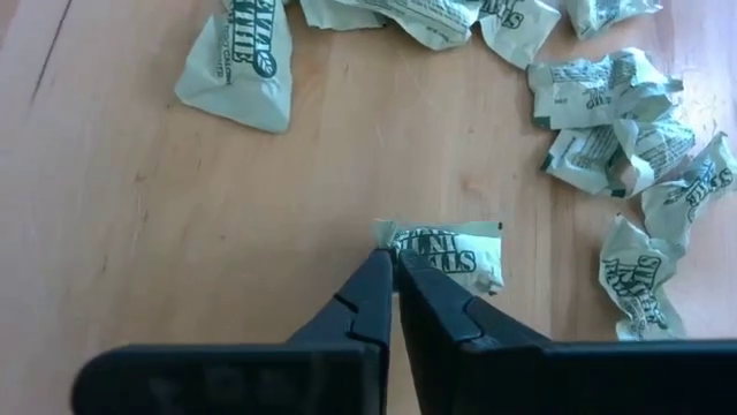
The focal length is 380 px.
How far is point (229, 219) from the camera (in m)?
0.108
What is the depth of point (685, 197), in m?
0.140
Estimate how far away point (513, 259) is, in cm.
12.8
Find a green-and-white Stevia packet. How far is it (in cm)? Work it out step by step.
Position in the image: (234, 84)
Edge pixels: (196, 41), (290, 71)
Span in the image = sqrt((290 - 196)^2 + (71 - 41)^2) = 99 px
Actual span ≈ 2.7 cm
Depth = focal length * actual span / span in the image = 380 * 2.7 / 99 = 10.4 cm
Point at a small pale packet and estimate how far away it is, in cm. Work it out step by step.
Position in the image: (638, 258)
Edge pixels: (599, 277), (671, 276)
Span in the image = sqrt((671 - 599)^2 + (277 - 276)^2) = 72 px
Actual span ≈ 2.6 cm
Depth = focal length * actual span / span in the image = 380 * 2.6 / 72 = 13.7 cm
